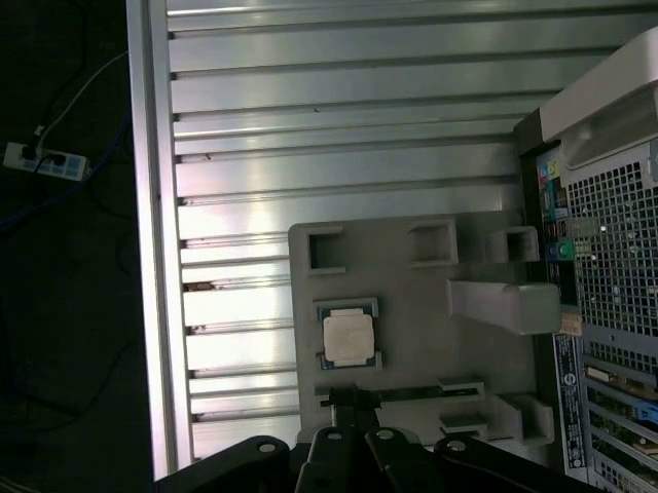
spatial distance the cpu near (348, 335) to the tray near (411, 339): 61mm.
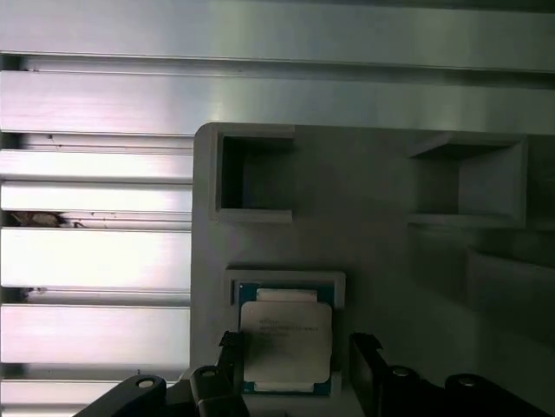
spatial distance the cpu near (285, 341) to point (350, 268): 48mm.
